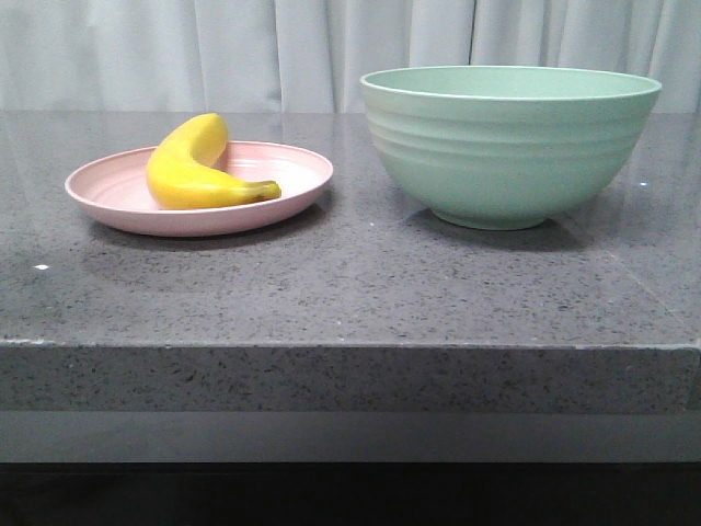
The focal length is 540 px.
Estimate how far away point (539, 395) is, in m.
0.26
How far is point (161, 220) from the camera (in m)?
0.33
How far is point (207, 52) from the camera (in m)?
0.80
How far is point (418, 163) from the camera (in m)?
0.34
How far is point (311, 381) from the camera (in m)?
0.26
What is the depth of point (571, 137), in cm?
30.2
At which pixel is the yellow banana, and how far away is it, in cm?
(181, 173), 35.8 cm
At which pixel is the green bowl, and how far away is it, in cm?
(477, 147), 30.8 cm
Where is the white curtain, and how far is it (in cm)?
(58, 57), 80.6 cm
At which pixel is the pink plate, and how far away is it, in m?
(115, 192), 0.441 m
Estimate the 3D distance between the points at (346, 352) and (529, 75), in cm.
32.6
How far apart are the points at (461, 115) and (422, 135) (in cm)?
2.9
